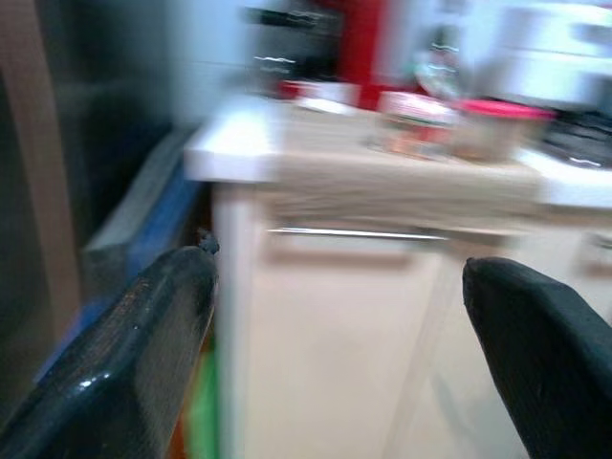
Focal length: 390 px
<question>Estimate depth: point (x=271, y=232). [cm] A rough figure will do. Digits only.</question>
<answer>50</answer>
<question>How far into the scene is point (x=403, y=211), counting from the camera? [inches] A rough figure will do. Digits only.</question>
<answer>19</answer>
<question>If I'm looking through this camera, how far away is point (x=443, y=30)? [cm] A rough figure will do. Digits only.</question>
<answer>85</answer>
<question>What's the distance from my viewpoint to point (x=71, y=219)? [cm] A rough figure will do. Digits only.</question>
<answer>43</answer>
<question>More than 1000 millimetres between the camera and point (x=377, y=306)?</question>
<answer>no</answer>
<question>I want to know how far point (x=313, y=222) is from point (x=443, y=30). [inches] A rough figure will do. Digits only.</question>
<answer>25</answer>
